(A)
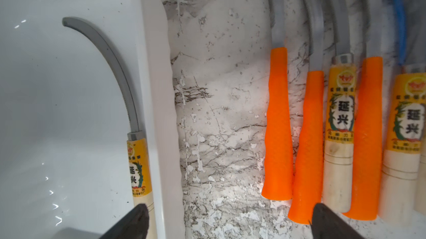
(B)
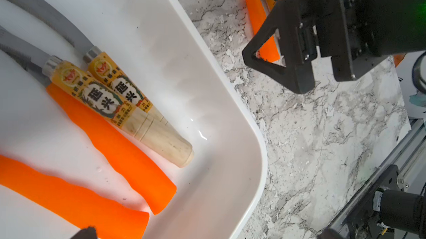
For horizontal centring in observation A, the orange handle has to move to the left.
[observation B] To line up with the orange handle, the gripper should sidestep left.
